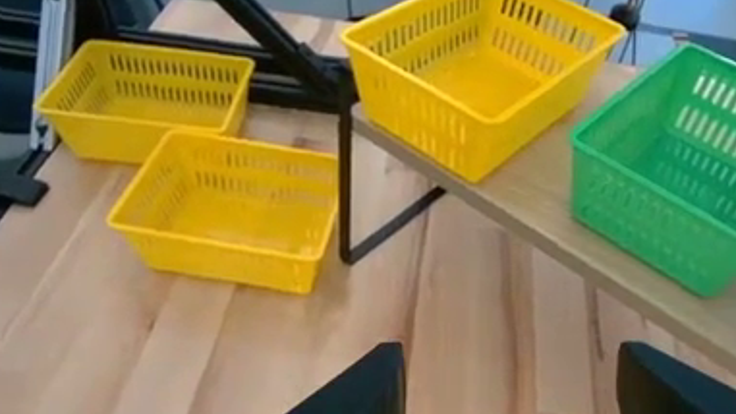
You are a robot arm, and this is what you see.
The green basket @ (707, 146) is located 353mm from the end effector's fingertips.
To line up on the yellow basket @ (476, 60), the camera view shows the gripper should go up.
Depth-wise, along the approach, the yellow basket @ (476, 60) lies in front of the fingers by 378mm.
